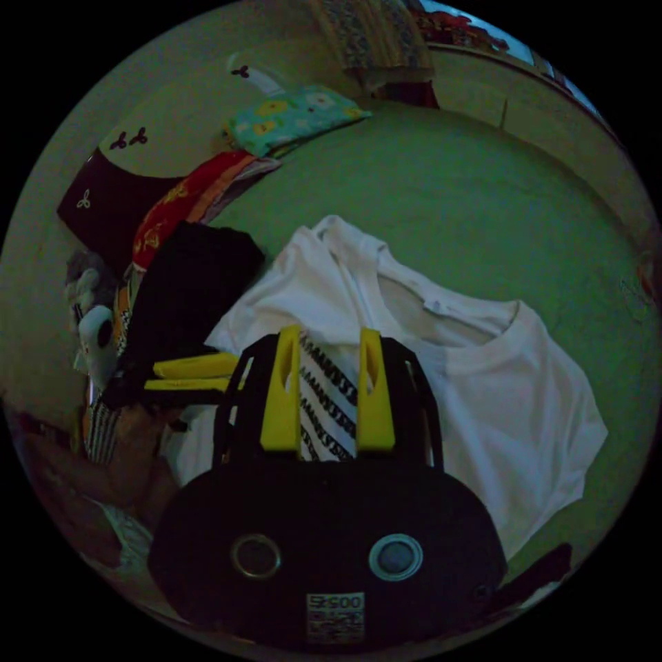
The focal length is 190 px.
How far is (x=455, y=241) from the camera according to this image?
0.253 metres

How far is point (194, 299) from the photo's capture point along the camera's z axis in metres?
0.304

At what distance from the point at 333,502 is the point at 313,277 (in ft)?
0.892

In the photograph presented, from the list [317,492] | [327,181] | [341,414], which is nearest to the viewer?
[317,492]

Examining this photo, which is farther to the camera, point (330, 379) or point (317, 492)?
point (330, 379)

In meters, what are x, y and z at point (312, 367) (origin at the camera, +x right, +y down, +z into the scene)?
(-0.026, 0.039, 0.252)

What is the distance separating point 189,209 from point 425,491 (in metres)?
0.822

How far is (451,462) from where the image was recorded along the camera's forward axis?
0.559 ft

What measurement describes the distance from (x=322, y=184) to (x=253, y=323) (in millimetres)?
386

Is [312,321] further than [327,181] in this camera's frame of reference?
No

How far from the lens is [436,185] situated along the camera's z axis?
0.305m

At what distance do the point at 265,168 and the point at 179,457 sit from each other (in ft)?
2.880

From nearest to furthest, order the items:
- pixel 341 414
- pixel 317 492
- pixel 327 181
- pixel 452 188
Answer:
pixel 317 492 < pixel 341 414 < pixel 452 188 < pixel 327 181

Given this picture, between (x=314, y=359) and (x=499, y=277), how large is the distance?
0.979ft

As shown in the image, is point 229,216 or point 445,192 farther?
point 229,216

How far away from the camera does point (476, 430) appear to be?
6.75 inches

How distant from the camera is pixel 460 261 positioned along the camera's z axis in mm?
241

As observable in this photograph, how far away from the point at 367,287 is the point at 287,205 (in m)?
0.328

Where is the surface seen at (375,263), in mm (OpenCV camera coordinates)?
(59, -101, 253)

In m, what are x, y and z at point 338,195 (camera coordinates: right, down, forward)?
(0.014, -0.310, 0.361)

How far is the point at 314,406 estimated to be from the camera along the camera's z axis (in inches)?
9.37

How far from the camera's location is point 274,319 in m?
0.279

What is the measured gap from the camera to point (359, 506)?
0.039m
